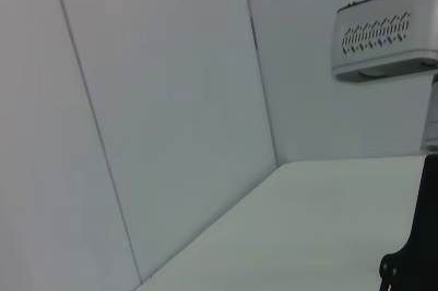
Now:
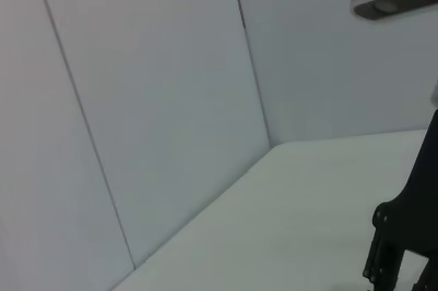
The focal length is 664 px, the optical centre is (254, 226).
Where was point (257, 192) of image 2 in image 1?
[263, 210]
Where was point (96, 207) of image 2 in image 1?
[106, 222]
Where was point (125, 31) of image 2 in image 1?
[141, 49]
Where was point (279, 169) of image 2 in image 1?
[285, 188]
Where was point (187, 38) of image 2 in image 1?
[200, 57]
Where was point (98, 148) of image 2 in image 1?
[111, 164]
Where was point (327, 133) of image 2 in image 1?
[333, 154]
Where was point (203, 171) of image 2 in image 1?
[211, 188]
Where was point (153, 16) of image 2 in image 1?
[169, 35]
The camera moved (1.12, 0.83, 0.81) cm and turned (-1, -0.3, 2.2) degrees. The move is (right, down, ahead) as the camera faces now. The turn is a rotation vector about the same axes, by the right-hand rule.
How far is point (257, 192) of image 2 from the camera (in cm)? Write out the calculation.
Match in image 1: (263, 210)
Lens distortion: small
Corrected for the turn = (263, 210) rotated by (1, 0.3, -2.2) degrees = (266, 198)
Shift in x = 266 - 257 = 9 px, too small to triangulate
Depth: about 86.2 cm
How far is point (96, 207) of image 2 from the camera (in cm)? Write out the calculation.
Match in image 1: (106, 222)
Lens distortion: small
Corrected for the turn = (106, 222) rotated by (1, 0.3, -2.2) degrees = (109, 216)
Shift in x = 109 - 96 = 13 px
Pixels from centre = 109 - 254 = -145 px
Depth = (focal length * move right - pixels from centre * move ahead) / shift = (664 * 1.12 - (-145) * 0.81) / 13 = (743.68 - (-117.45)) / 13 = 861.13 / 13 = 66.2 cm
